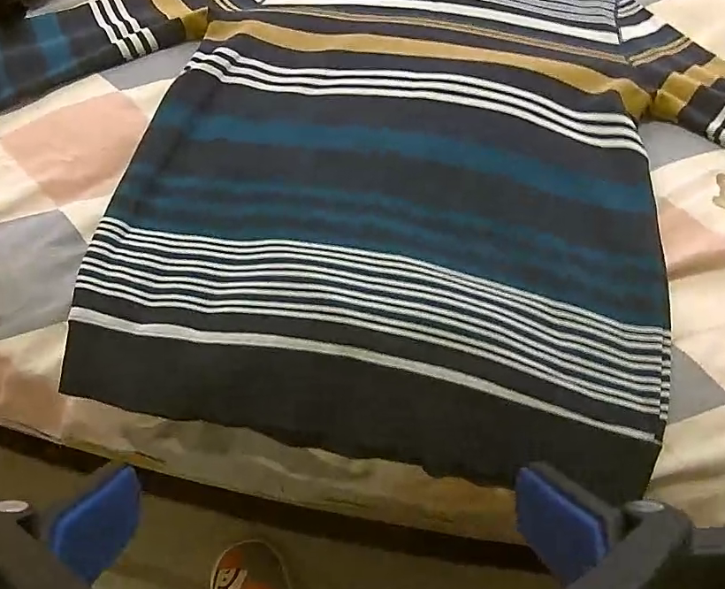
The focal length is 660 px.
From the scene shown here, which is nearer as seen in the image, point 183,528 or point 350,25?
point 350,25

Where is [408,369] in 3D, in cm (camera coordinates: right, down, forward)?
(3.1, 5.1, 44.9)

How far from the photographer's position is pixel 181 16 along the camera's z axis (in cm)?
62.1

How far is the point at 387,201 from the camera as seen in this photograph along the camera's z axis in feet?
1.664

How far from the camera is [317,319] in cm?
46.1

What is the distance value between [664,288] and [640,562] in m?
0.441

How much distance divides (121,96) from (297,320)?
30.2cm

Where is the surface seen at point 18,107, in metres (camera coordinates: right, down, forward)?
(-0.349, -0.194, 0.587)

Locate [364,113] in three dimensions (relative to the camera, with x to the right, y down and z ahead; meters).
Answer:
(0.003, -0.156, 0.554)

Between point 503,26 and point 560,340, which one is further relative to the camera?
point 503,26

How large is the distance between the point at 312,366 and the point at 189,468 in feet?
0.597

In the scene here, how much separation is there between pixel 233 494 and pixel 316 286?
1.838 feet

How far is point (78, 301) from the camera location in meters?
0.470

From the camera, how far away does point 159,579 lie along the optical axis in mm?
871

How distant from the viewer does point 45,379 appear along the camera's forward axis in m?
0.472

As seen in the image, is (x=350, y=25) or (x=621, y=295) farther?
(x=350, y=25)

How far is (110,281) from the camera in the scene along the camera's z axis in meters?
0.478

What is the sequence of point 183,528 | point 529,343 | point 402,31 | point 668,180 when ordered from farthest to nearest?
point 183,528 → point 402,31 → point 668,180 → point 529,343

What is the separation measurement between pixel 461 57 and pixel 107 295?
385 millimetres

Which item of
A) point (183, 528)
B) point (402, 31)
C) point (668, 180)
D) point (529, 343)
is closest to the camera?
point (529, 343)

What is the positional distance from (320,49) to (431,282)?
0.283 m

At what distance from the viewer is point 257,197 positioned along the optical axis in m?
0.516

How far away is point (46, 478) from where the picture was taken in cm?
93.0
